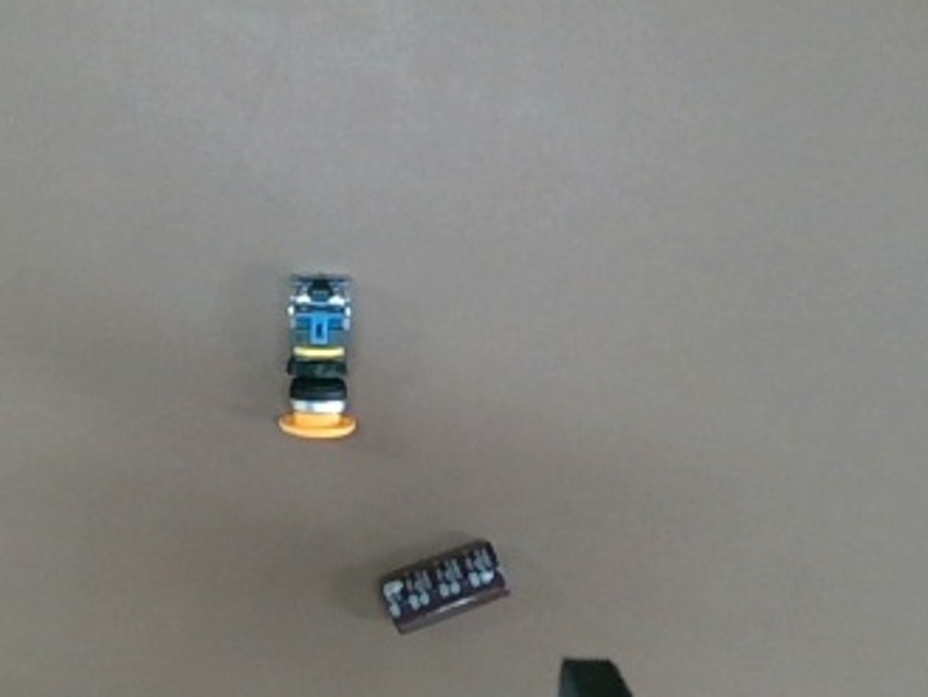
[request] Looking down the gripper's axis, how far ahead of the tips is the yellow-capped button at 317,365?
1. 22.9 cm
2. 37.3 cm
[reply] 2. 37.3 cm
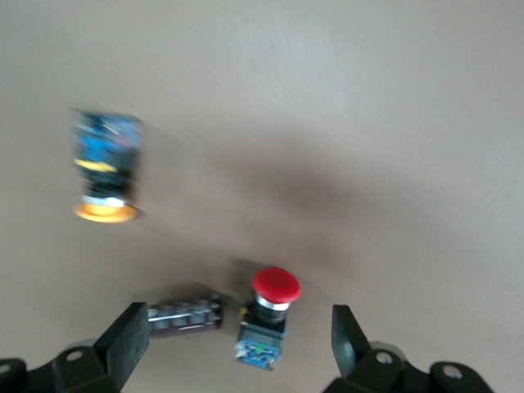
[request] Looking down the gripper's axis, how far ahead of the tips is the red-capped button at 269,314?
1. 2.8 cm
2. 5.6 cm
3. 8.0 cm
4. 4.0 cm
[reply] 3. 8.0 cm
